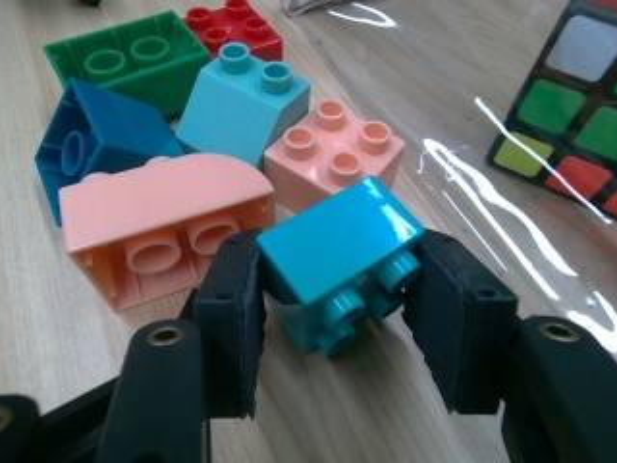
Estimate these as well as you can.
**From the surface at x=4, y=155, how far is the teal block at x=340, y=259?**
~5.3 in

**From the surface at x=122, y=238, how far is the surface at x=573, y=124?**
~5.0 in

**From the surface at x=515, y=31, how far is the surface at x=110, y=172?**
~7.7 in

